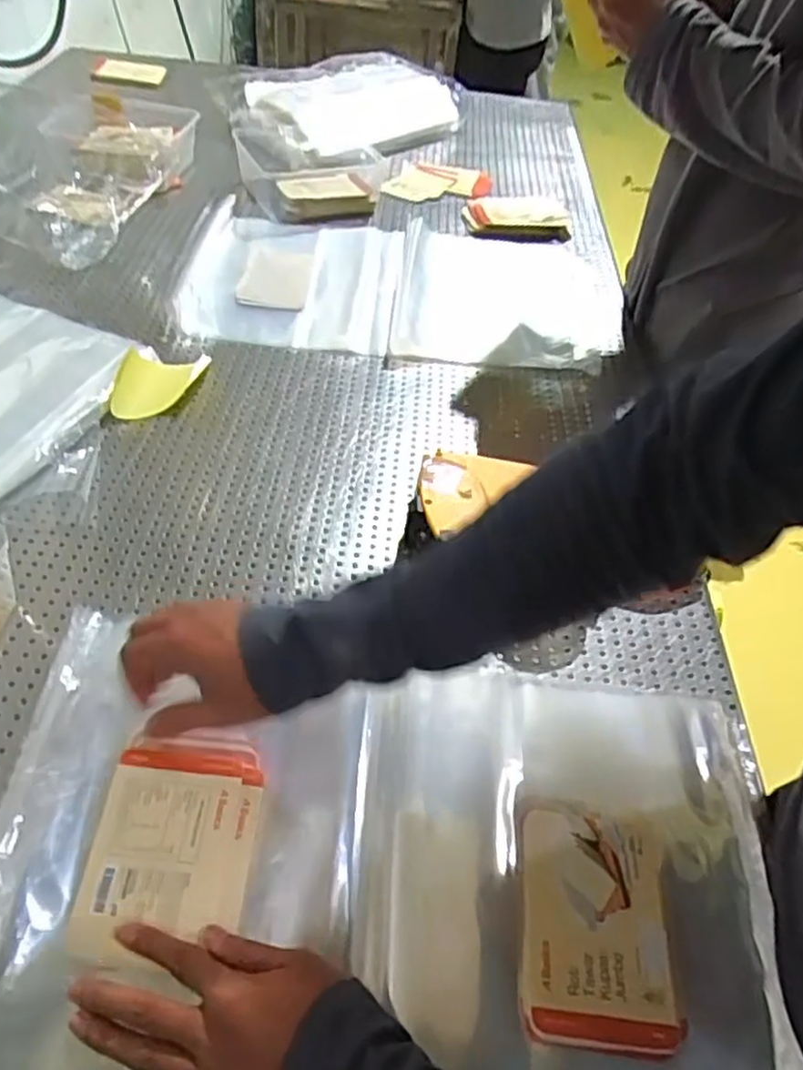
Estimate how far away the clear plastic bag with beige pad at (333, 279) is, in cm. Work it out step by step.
Opposite edges: (187, 264), (393, 302)
Physical size ≈ 28.0 cm
Size in pixels = √((393 − 187)² + (302 − 264)²) = 209 px
Focal length ≈ 710 px
Distance from the camera = focal length × physical size ÷ size in pixels = 710 × 28.0 ÷ 209 = 95.1 cm
